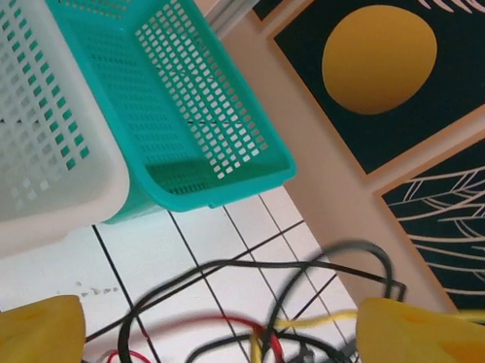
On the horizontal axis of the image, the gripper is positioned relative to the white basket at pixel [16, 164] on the right.
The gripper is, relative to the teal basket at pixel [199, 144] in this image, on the right.
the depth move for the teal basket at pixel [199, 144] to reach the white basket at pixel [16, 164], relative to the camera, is closer
